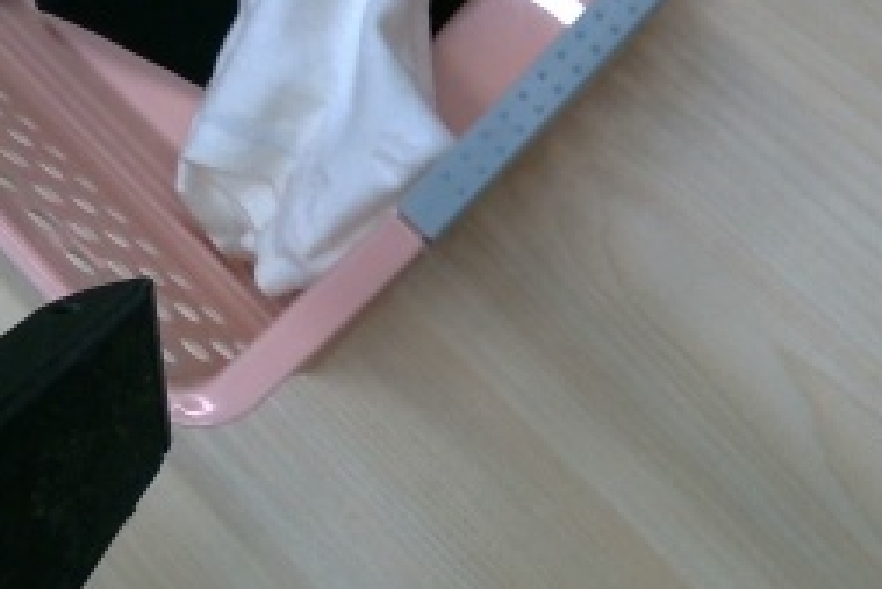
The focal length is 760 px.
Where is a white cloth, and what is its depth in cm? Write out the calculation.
Position in the image: (318, 127)
Edge pixels: (217, 67), (430, 67)
Size in pixels = 430 - 217 = 213 px
True size ≈ 6.4 cm
Depth = focal length · true size / size in pixels = 760 · 6.4 / 213 = 22.8 cm
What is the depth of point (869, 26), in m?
0.240
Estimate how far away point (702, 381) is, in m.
0.228
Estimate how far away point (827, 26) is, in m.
0.241
